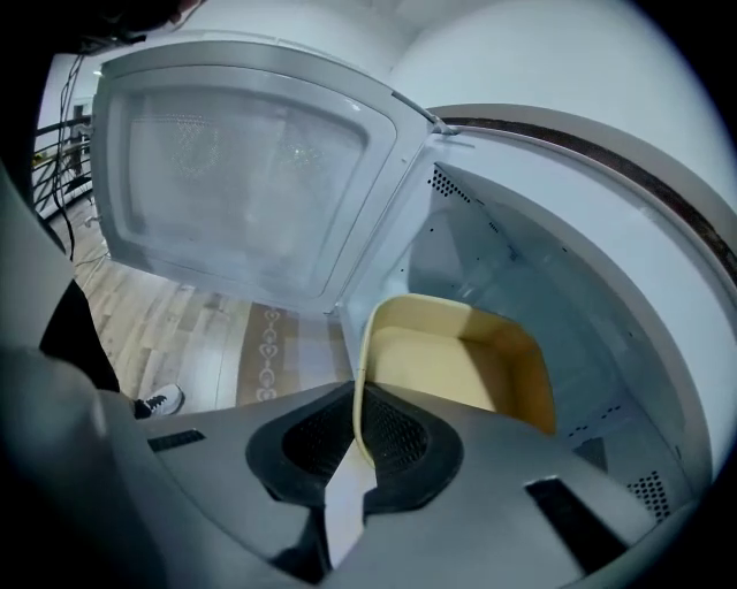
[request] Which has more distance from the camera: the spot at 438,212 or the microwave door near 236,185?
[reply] That would be the spot at 438,212.
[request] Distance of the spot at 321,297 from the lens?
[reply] Roughly 0.223 m from the viewpoint.
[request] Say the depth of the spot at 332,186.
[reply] It's roughly 0.135 m from the lens.
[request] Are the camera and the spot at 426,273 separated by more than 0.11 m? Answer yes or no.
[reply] yes
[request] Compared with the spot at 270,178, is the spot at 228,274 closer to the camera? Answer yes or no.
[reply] no
